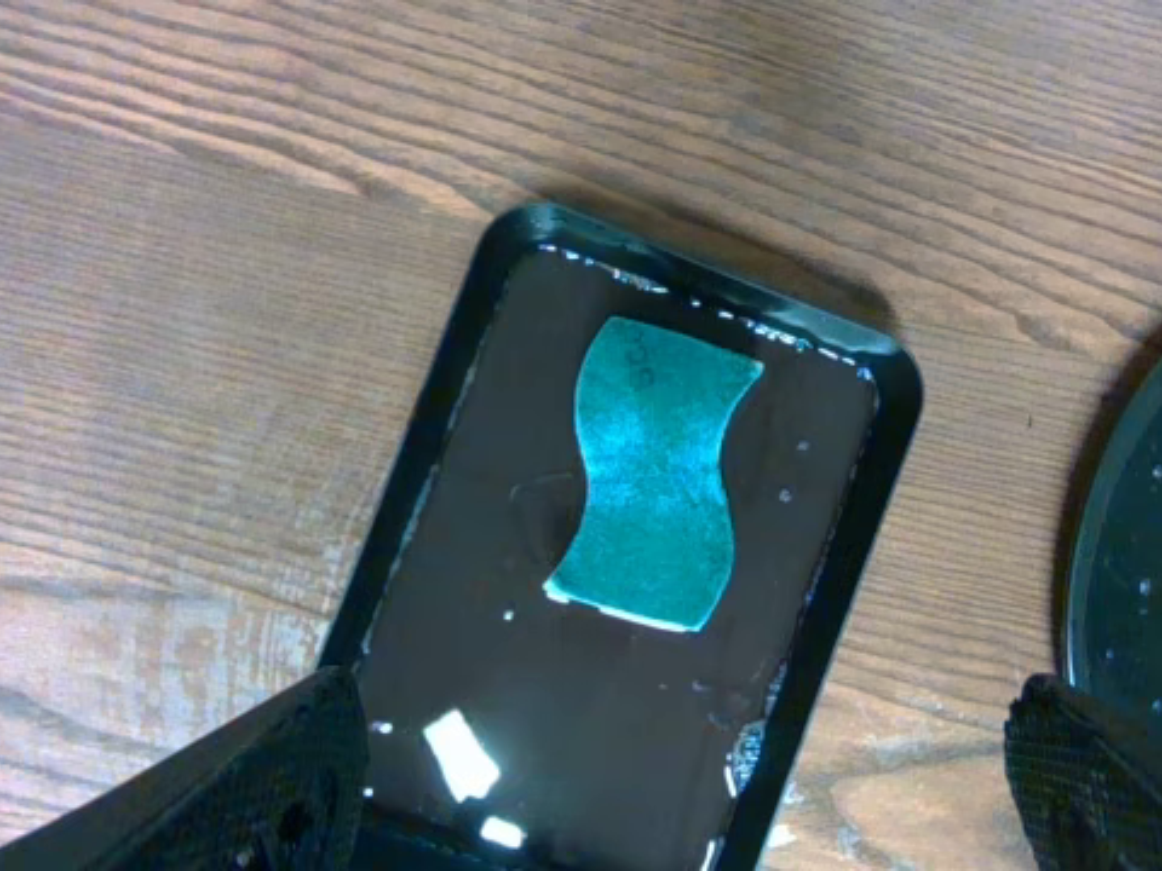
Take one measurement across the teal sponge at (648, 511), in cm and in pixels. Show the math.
Real size ≈ 11.6 cm
Edges: (631, 620), (677, 331)
Size in the image = √((677 − 631)² + (620 − 331)²) = 293 px
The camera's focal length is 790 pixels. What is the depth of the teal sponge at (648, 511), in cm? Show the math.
Distance = focal length × real size ÷ size in the image = 790 × 11.6 ÷ 293 = 31.3 cm
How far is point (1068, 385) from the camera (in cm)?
36.3
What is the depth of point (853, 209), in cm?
35.4
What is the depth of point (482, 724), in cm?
32.9
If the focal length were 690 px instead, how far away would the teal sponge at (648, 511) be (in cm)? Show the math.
Distance = focal length × real size ÷ size in the image = 690 × 11.6 ÷ 293 = 27.3 cm
